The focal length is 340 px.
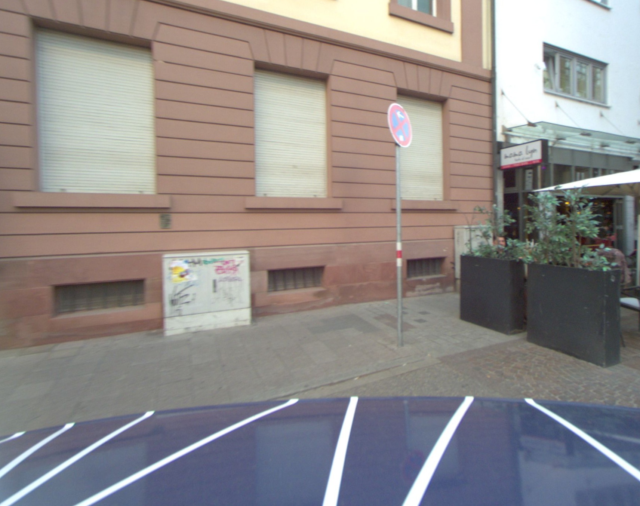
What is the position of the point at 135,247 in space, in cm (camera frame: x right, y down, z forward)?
(-248, -10, 497)

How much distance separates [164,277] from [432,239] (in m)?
4.77

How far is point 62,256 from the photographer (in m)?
4.71

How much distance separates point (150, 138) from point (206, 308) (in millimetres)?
2478

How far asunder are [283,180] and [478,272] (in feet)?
11.3

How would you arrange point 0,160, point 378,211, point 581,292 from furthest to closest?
point 378,211 → point 0,160 → point 581,292

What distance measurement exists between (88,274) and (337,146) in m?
4.05

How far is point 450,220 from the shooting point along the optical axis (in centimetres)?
686

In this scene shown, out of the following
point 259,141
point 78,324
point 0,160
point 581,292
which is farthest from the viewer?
point 259,141

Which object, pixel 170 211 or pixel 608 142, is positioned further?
pixel 608 142

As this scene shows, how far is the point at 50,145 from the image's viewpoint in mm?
4737

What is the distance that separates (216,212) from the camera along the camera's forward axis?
5.27 metres

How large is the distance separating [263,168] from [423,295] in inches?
153

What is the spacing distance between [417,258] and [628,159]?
8261 mm

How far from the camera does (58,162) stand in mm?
4788

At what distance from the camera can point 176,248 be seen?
16.8 feet

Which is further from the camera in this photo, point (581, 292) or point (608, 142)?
point (608, 142)

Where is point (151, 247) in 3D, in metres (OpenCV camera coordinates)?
(-2.30, -0.11, 5.02)

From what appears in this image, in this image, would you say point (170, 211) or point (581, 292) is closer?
point (581, 292)

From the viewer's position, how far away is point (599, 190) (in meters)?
5.24

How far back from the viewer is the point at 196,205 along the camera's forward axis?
204 inches

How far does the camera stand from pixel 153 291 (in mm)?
5052

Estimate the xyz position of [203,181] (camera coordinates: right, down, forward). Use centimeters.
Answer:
(-168, -108, 518)
